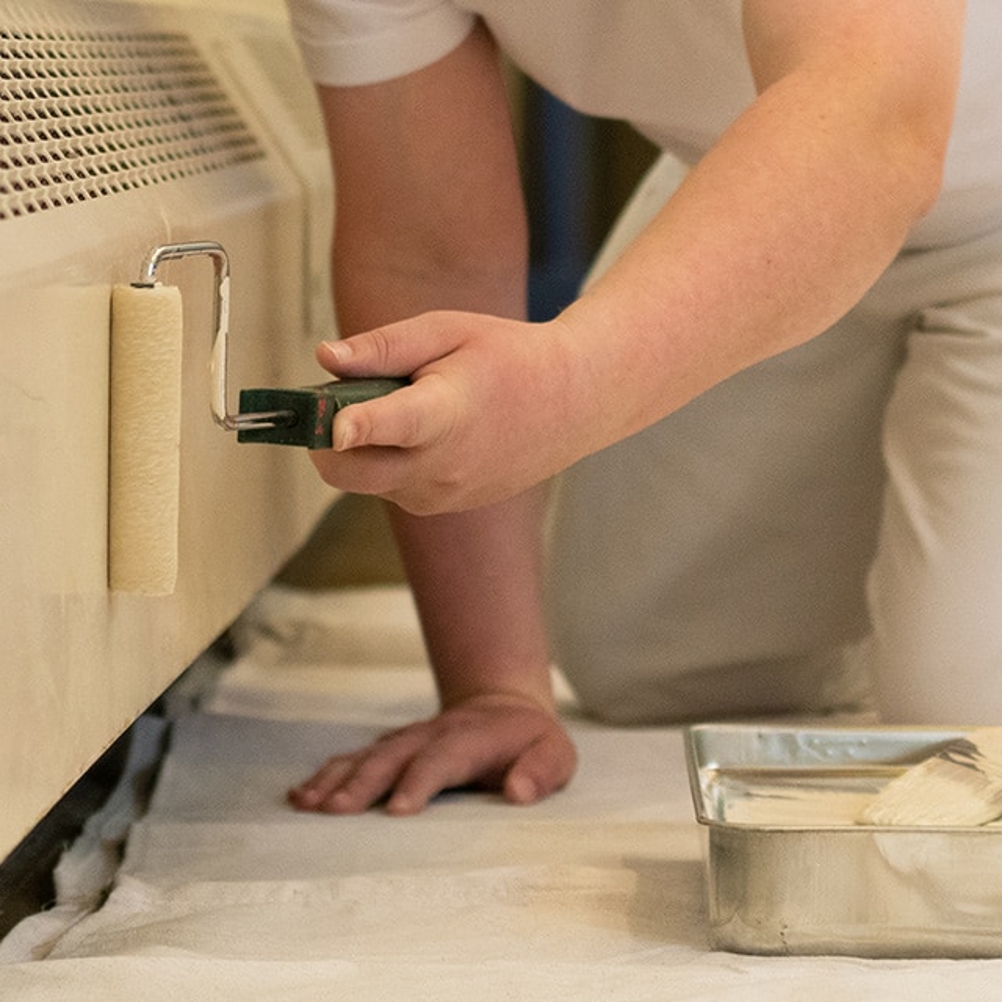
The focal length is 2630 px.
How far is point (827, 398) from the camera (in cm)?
206.1
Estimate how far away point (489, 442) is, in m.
1.33
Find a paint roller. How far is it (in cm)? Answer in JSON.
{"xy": [162, 417], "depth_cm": 137.6}
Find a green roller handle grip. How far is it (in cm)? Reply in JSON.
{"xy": [309, 409], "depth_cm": 128.6}
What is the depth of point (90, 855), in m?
1.67
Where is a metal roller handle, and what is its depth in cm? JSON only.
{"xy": [218, 332], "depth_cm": 140.2}
